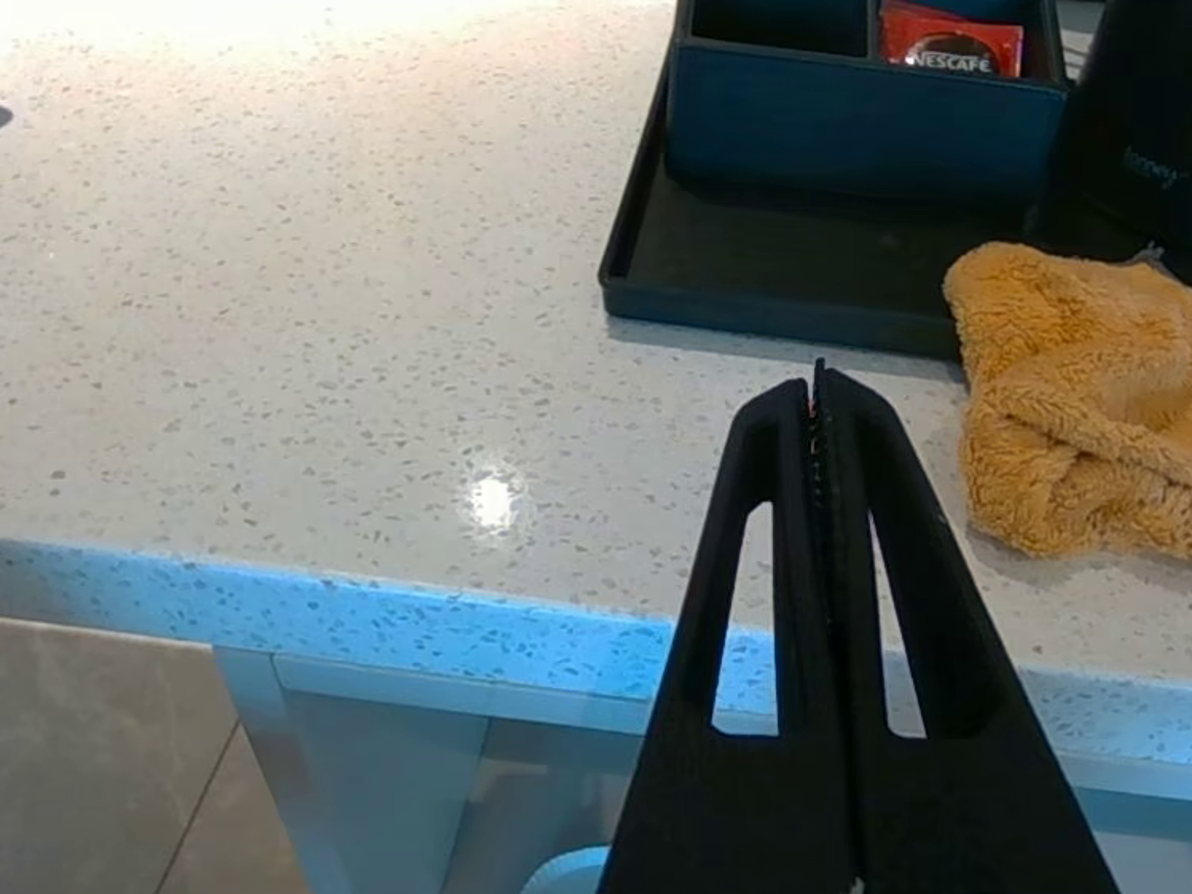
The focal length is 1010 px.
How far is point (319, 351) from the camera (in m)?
0.327
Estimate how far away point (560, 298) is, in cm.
35.9
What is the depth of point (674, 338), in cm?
34.7
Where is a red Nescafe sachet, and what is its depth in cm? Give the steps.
Position in the image: (941, 42)
Endpoints: (882, 30), (1021, 49)
Apparent size = sqrt((1021 - 882)^2 + (49 - 30)^2) = 140 px
Physical size: about 6.2 cm
Distance from the camera = focal length * physical size / apparent size = 1010 * 6.2 / 140 = 44.7 cm
